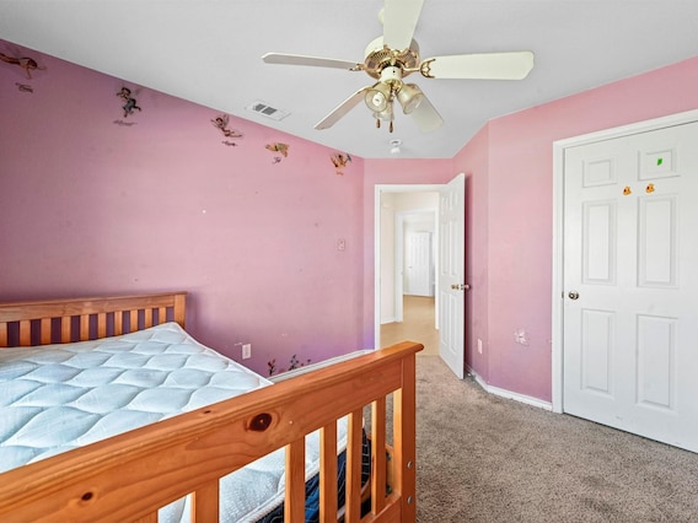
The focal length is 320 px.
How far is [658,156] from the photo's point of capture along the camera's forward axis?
1.98 meters

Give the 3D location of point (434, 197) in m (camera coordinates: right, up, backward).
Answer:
(1.52, 1.15, -5.83)

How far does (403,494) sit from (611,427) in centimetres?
194

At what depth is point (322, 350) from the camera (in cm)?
331

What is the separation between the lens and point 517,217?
101 inches

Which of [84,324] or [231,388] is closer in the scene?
[231,388]

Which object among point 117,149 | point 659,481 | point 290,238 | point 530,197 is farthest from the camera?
point 290,238

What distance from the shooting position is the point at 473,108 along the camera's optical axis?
244 cm

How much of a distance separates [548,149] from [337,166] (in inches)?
74.4

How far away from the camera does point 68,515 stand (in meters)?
0.44

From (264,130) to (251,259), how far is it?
44.1 inches

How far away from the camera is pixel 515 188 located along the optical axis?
2.56 metres

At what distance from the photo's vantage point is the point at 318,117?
102 inches

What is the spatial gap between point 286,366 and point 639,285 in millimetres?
2698

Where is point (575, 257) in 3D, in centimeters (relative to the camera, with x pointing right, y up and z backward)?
(158, 3, -230)

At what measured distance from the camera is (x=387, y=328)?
507 centimetres

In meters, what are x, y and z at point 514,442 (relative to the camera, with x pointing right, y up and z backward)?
(1.01, -1.11, -2.00)

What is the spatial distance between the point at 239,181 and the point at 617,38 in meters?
2.52

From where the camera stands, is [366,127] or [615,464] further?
[366,127]

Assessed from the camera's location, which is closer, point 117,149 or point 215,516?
point 215,516

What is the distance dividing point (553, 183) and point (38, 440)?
9.74 ft

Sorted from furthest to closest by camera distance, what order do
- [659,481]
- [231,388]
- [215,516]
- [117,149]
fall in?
[117,149] → [659,481] → [231,388] → [215,516]

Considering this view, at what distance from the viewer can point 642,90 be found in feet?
6.61
